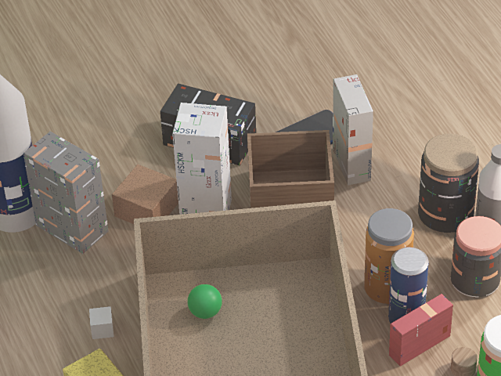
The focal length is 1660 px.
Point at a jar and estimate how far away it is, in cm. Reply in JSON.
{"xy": [477, 257], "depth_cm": 242.1}
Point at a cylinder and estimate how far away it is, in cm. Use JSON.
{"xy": [463, 362], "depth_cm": 236.6}
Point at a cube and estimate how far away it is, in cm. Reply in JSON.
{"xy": [101, 323], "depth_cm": 243.2}
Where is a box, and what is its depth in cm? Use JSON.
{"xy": [145, 195], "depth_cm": 258.2}
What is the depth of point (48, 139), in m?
2.517
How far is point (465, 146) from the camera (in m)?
2.512
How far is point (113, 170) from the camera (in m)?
2.695
